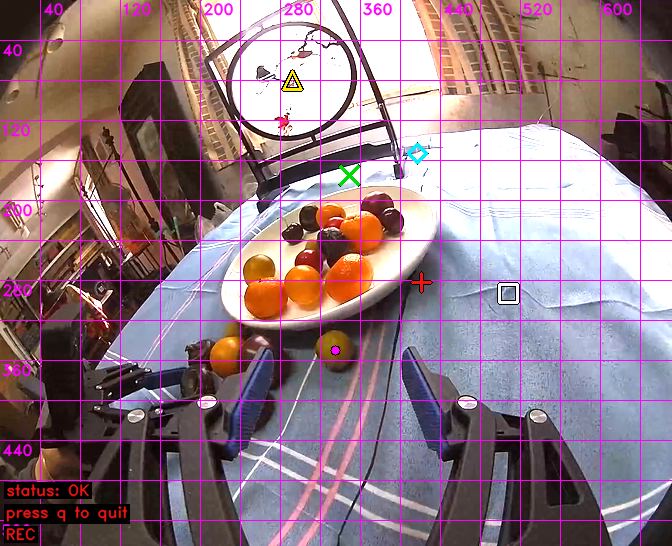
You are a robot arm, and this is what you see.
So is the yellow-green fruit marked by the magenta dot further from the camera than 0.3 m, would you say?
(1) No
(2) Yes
1
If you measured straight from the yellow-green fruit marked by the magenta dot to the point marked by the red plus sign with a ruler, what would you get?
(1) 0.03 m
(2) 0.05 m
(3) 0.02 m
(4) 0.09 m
4
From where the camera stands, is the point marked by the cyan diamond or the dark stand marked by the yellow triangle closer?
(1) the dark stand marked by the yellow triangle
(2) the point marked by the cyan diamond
1
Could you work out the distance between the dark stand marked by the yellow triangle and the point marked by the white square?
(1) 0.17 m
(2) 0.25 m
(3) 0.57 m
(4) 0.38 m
3
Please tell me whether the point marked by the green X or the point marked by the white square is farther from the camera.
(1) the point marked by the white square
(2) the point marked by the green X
2
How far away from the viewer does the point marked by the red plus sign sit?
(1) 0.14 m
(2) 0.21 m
2
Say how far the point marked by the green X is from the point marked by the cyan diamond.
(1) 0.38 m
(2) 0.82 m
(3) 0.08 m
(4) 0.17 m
4
